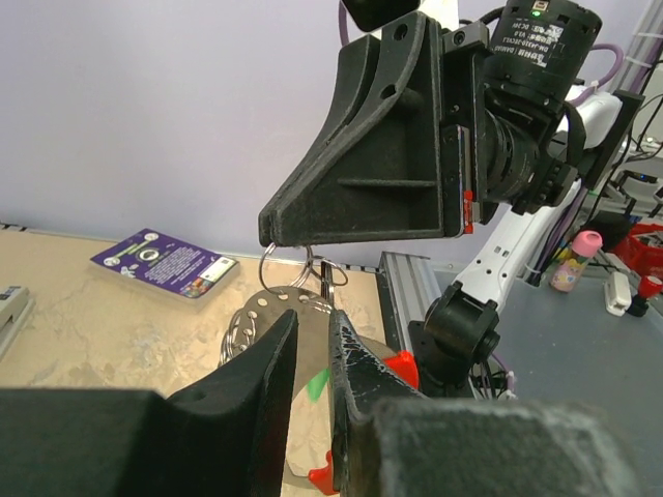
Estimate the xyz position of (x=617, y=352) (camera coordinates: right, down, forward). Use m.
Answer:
(0.477, 0.171, 0.676)

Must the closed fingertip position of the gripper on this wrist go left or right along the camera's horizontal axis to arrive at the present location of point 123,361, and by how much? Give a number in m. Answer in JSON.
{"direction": "left", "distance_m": 0.268}

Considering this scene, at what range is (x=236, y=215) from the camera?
763 millimetres

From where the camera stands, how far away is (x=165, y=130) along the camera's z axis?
0.67 m

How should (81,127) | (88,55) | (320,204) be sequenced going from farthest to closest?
1. (81,127)
2. (88,55)
3. (320,204)

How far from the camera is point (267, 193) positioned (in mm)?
736

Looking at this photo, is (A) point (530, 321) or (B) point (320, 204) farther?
(A) point (530, 321)

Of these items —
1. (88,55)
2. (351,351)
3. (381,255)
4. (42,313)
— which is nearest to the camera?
(351,351)

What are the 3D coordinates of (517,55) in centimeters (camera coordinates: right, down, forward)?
(10.3, -11.2, 22.8)

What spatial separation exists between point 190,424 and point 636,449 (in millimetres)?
673

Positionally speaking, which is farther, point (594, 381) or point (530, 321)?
point (530, 321)

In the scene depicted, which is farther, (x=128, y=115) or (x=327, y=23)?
(x=128, y=115)

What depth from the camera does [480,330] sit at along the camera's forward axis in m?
0.47

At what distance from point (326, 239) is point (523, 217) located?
0.41m

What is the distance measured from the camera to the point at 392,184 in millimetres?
169

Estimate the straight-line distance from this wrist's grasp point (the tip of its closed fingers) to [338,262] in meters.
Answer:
0.67

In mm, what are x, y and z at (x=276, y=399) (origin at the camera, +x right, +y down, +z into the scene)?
(-13, 31, 85)

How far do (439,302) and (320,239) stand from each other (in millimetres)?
387

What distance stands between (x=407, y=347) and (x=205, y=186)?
1.473 ft

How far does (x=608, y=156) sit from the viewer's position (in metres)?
0.45

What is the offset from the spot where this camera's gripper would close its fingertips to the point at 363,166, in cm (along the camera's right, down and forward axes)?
(1.9, -6.0, 1.9)

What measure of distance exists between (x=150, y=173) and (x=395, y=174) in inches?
25.53

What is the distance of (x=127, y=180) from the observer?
718 millimetres

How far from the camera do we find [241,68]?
24.30 inches

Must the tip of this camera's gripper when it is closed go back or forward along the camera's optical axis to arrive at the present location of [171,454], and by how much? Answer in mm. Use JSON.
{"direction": "back", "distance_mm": 110}

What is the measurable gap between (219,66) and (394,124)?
0.53 m

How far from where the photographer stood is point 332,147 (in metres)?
0.16
